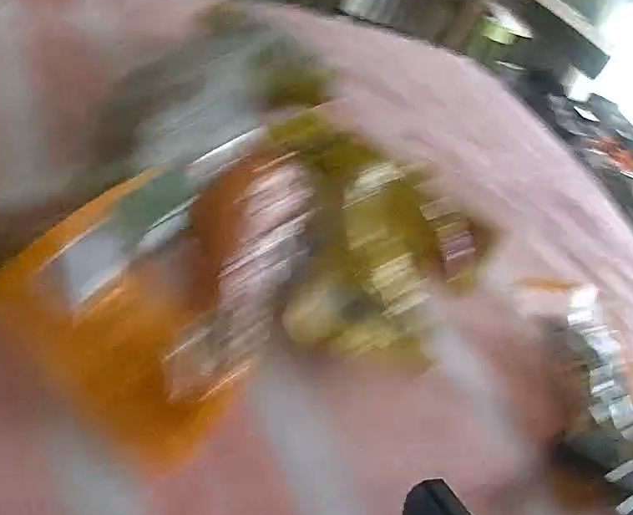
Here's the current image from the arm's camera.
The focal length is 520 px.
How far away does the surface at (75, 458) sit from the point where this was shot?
5.9 in.
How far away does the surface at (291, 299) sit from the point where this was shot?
9.1 in.
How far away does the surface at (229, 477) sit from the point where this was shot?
6.7 in.
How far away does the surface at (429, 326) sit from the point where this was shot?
11.0 in.
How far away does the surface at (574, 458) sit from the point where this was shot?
9.8 in.
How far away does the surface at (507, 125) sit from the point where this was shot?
24.8 in.
